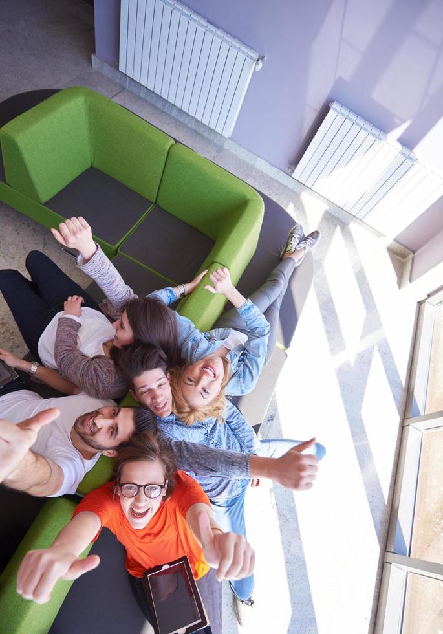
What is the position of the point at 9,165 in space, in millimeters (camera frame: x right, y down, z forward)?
(-1427, -1020, 2648)

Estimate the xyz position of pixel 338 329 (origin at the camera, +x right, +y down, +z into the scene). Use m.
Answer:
(1.10, 0.12, 3.70)

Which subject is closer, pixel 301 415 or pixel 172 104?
pixel 301 415

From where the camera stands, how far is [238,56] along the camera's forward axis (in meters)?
3.54

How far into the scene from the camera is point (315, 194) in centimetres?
431

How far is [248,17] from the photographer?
3.38 metres

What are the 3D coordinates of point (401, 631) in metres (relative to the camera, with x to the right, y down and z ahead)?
(1.24, 2.17, 2.71)

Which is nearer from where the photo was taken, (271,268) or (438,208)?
(271,268)

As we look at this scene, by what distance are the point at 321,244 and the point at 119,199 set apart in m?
2.11

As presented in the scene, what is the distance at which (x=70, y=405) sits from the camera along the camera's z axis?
6.50 ft

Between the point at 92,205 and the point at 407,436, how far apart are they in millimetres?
3185

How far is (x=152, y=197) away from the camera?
312 cm

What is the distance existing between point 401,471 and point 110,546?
2.36 metres

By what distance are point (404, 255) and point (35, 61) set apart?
4.48 m

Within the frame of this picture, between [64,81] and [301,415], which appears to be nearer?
[301,415]

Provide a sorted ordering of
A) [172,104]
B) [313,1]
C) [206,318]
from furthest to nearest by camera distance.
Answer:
[172,104], [313,1], [206,318]

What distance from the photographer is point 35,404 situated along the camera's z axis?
1964mm

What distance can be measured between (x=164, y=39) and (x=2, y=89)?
1.67 metres

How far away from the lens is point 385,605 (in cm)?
278

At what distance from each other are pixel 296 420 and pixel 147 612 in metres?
1.73

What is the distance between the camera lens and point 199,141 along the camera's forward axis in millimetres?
4359

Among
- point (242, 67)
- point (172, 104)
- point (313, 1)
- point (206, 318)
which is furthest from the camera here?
point (172, 104)

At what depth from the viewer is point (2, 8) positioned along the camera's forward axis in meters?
4.38
